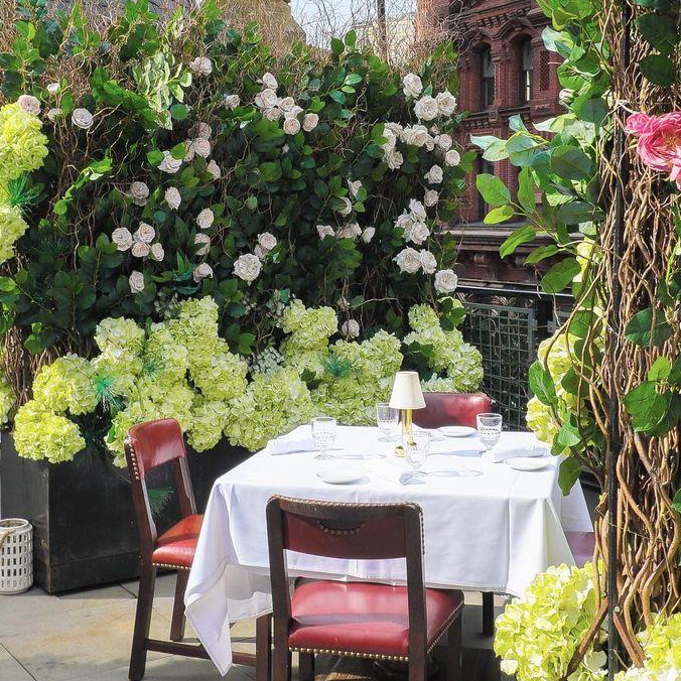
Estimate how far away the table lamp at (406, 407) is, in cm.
443.4
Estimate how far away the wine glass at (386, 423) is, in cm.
466.4
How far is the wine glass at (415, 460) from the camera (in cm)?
428.9
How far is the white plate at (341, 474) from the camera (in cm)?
407.0
